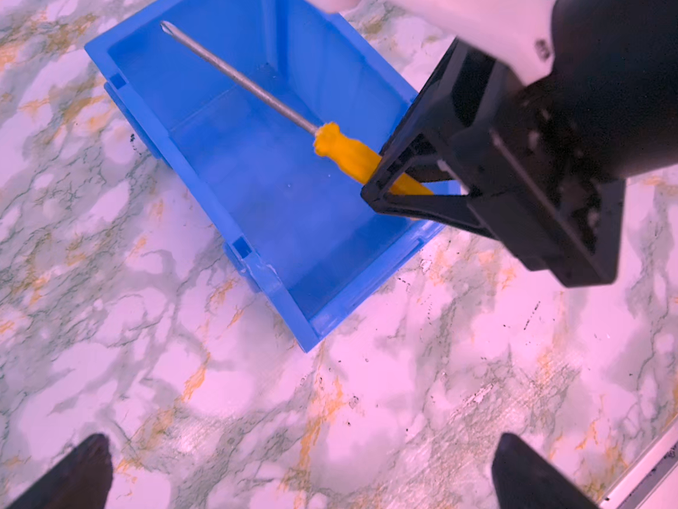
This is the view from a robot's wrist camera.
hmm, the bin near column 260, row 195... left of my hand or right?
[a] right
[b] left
[b] left

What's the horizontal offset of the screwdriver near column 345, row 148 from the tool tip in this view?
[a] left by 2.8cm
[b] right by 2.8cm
[b] right by 2.8cm

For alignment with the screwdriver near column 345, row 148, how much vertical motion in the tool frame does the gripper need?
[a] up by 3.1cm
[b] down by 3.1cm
[a] up by 3.1cm

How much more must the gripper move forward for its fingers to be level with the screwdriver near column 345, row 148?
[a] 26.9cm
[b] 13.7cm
[b] 13.7cm

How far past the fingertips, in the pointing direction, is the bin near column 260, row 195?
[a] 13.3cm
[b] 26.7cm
[b] 26.7cm

